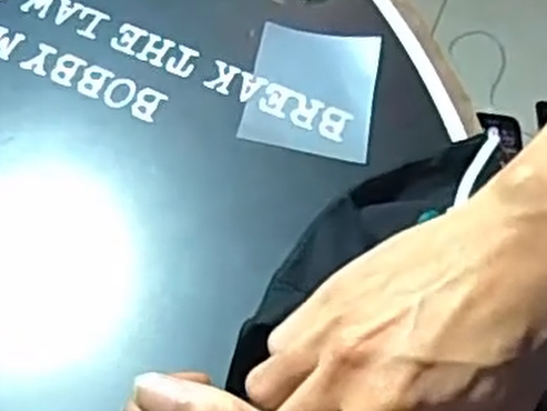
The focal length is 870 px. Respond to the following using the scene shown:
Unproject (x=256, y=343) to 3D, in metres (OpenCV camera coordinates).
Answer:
(-0.008, 0.065, 0.420)

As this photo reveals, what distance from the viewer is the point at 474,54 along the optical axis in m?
1.310

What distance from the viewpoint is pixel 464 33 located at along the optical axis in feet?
4.330

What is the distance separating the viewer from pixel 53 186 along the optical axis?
0.485 m

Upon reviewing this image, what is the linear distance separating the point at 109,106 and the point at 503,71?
90.3 centimetres

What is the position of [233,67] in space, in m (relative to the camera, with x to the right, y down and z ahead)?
(-0.025, -0.088, 0.547)

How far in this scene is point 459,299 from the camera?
336 mm

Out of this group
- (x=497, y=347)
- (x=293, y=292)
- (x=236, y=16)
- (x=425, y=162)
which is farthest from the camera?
(x=236, y=16)

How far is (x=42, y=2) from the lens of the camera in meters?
0.554

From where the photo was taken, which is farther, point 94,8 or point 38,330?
point 94,8

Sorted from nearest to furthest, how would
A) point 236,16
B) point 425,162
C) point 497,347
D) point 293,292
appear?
point 497,347 → point 293,292 → point 425,162 → point 236,16

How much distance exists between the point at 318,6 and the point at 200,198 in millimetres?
171

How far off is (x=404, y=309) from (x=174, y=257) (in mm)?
172

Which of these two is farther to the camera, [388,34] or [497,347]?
[388,34]

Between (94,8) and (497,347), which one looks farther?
(94,8)

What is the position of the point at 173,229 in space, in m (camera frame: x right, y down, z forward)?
(-0.056, 0.013, 0.483)

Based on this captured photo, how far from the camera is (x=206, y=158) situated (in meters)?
0.507

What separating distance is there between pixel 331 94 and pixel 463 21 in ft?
2.797

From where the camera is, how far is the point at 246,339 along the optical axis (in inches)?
16.65

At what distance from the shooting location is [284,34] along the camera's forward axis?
0.564 meters

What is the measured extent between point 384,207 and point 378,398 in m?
0.175

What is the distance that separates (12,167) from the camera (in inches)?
19.25

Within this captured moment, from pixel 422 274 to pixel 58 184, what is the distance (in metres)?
0.229
